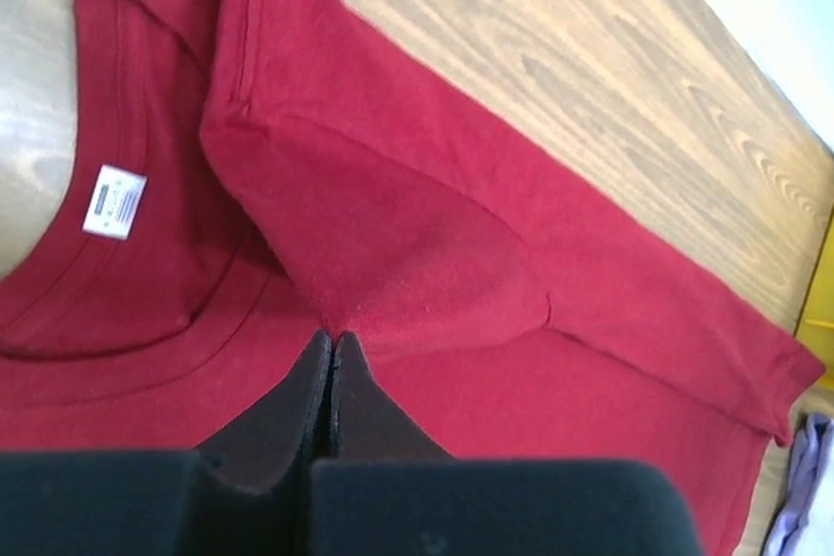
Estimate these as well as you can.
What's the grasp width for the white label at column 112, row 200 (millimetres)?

18 millimetres.

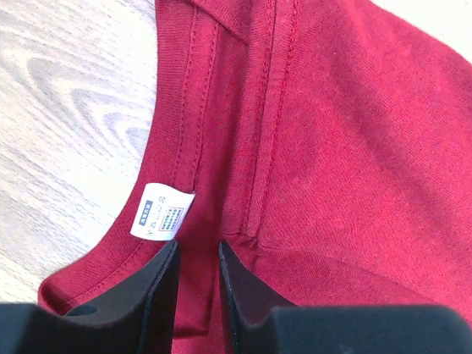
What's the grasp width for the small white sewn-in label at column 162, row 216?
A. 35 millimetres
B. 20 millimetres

B

